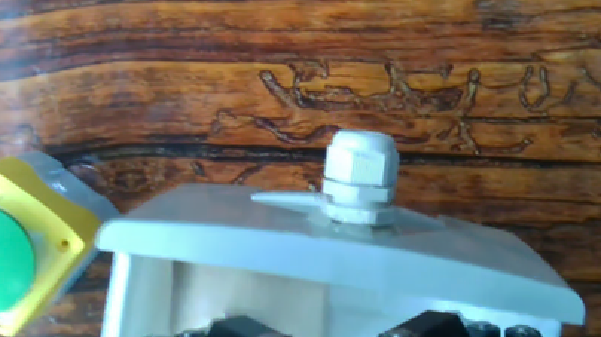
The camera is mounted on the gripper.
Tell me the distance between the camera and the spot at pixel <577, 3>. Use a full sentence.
The distance from the camera to the spot at pixel <577, 3> is 39 cm.
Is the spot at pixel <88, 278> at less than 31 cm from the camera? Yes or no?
No
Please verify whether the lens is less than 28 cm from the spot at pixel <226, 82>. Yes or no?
No
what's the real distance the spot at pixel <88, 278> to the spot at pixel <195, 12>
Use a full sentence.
A string stretched from the spot at pixel <88, 278> to the spot at pixel <195, 12> would measure 18 cm.
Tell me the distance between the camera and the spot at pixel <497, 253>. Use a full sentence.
In camera coordinates, the spot at pixel <497, 253> has a depth of 25 cm.
